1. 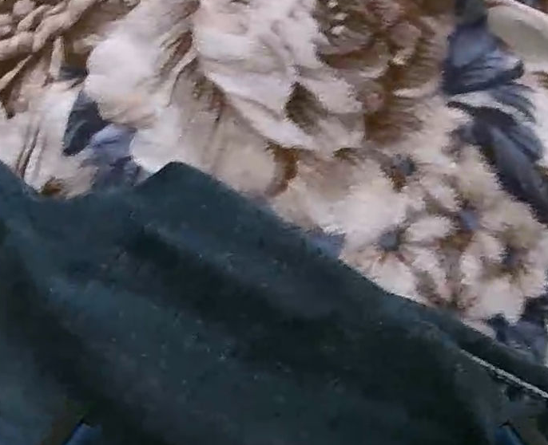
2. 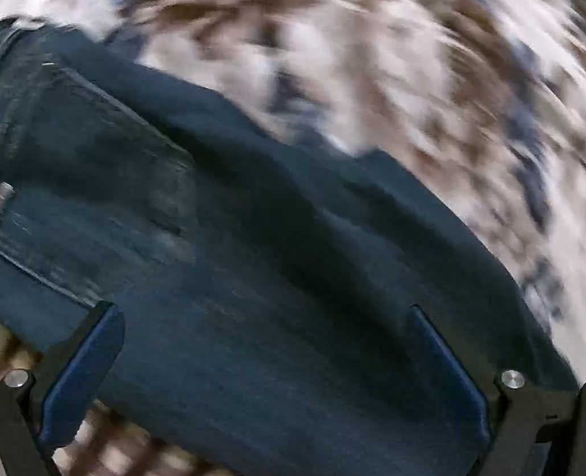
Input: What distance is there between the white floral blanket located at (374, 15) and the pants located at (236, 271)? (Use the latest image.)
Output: around 19.1 centimeters
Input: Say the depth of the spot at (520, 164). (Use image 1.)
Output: around 18.4 centimeters
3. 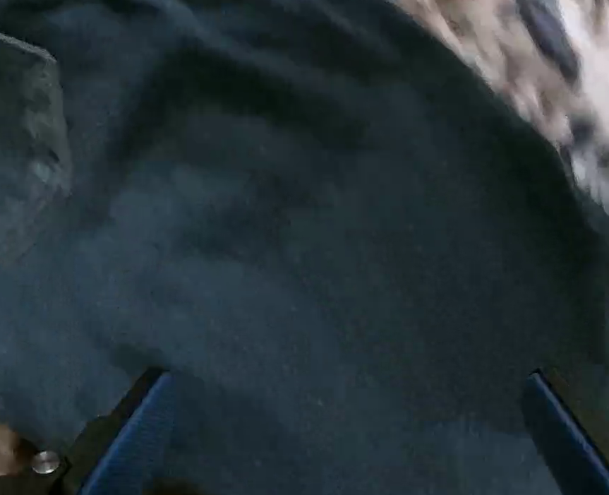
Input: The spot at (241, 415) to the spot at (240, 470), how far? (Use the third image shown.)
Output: around 2.2 centimeters
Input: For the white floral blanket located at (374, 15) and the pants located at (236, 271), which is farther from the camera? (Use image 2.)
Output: the white floral blanket
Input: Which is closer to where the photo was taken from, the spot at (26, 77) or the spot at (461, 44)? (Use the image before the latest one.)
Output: the spot at (26, 77)
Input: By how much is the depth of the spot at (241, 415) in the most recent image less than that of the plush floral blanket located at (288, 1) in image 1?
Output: 8.0 centimeters
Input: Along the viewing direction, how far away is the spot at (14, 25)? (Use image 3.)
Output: around 13.9 centimeters
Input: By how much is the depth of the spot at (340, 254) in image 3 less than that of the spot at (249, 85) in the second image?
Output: 3.4 centimeters
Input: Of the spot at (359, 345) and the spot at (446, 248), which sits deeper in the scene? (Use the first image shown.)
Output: the spot at (446, 248)
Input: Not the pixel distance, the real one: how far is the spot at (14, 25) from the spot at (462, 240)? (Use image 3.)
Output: around 21.6 centimeters
